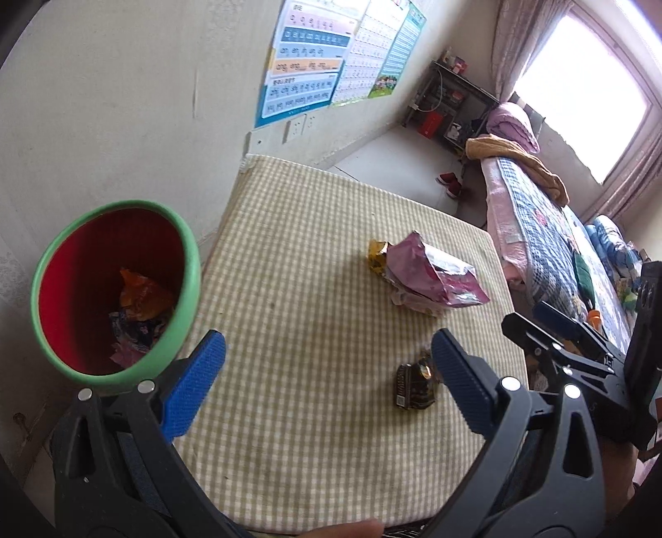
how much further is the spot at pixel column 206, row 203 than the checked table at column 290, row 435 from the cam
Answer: It's 16.3 inches deeper.
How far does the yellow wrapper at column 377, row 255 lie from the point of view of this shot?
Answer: 13.0 inches, roughly.
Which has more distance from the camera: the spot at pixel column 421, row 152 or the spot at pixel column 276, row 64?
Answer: The spot at pixel column 421, row 152 is farther.
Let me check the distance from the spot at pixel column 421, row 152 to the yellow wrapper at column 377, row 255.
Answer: Close to 73.4 inches.
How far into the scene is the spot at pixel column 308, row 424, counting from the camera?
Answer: It's 8.5 inches away.
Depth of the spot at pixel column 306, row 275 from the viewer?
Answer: Its depth is about 12.5 inches.
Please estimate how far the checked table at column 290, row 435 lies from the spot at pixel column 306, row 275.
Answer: Around 7.5 inches, point to point.
